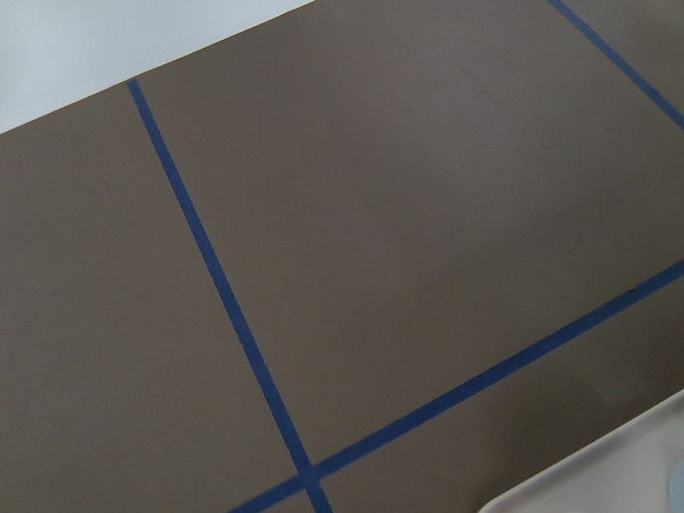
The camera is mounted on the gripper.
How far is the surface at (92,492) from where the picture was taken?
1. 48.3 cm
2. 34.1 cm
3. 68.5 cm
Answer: 2
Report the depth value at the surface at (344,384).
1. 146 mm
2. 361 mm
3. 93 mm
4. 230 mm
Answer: 2
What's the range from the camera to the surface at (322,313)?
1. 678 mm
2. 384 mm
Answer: 2
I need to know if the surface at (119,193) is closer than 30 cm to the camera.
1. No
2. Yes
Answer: 1
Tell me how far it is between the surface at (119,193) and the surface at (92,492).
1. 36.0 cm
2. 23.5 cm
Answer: 2
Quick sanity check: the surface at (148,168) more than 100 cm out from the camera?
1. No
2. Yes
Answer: 1
